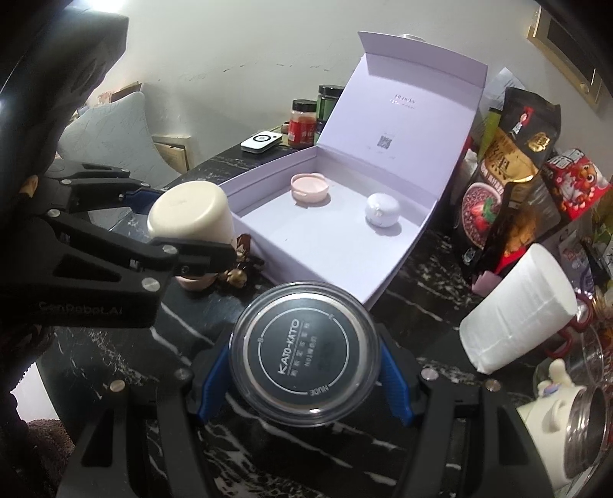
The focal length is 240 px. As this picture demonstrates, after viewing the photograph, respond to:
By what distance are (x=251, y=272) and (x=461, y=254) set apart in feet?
0.936

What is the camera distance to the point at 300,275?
0.207 meters

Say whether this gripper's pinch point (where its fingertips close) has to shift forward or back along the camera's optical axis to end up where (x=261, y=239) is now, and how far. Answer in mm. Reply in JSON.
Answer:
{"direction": "forward", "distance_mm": 89}

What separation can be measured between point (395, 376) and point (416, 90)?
0.399 m

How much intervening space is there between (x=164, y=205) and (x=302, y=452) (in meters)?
0.205

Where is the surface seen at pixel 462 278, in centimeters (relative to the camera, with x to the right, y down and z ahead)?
(21.9, 1.9, 27.4)

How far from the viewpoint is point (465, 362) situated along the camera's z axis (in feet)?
0.646

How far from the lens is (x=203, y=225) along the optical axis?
0.115 m

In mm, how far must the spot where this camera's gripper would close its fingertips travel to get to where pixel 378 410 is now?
119

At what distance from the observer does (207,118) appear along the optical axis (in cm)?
69.9

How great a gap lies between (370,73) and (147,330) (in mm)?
500

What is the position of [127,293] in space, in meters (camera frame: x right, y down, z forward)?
(-0.057, 0.009, 0.059)

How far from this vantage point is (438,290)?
0.848 feet

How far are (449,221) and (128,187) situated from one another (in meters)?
0.425

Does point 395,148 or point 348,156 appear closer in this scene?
point 395,148

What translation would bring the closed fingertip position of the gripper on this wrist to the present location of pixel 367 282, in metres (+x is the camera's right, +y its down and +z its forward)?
(0.069, -0.017, 0.128)

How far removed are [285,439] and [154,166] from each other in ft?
3.376

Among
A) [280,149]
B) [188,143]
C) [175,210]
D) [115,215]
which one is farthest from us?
[188,143]

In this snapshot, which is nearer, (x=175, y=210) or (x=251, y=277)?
(x=175, y=210)

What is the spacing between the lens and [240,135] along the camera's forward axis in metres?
0.691

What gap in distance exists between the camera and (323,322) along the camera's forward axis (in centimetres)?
9.9

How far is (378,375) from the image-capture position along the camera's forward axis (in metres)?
0.097

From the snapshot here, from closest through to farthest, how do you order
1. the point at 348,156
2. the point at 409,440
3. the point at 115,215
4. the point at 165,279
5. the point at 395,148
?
the point at 165,279 → the point at 409,440 → the point at 395,148 → the point at 348,156 → the point at 115,215

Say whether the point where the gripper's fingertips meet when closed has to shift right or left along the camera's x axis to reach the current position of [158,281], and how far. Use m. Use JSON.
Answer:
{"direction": "left", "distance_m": 0.053}

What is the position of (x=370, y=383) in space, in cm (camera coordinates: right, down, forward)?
(2.7, 4.9, 8.6)

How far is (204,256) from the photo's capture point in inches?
4.49

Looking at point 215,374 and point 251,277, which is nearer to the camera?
point 215,374
